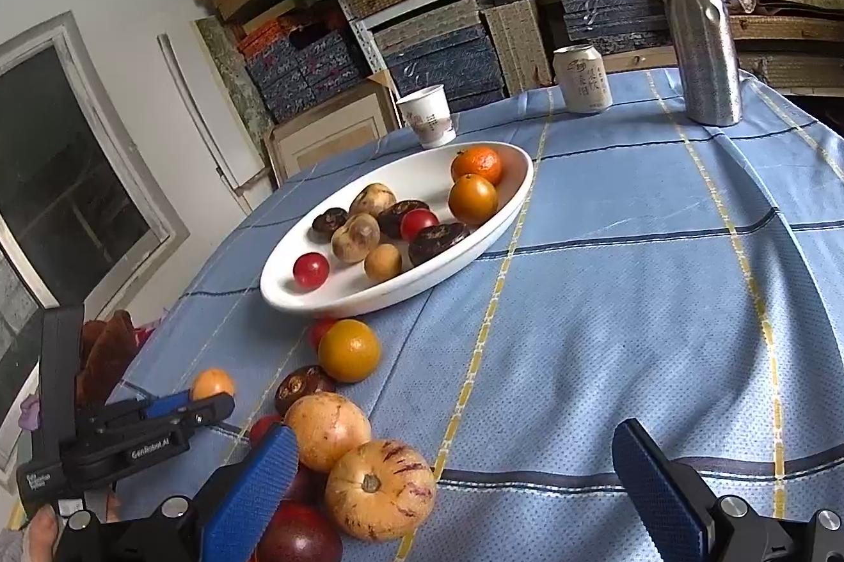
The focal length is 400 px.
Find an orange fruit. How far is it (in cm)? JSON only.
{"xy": [480, 159], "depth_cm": 32.4}
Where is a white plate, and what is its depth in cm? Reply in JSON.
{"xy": [420, 176], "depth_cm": 41.1}
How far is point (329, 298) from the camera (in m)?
0.301
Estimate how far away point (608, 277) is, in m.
0.222
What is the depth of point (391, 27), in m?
1.142
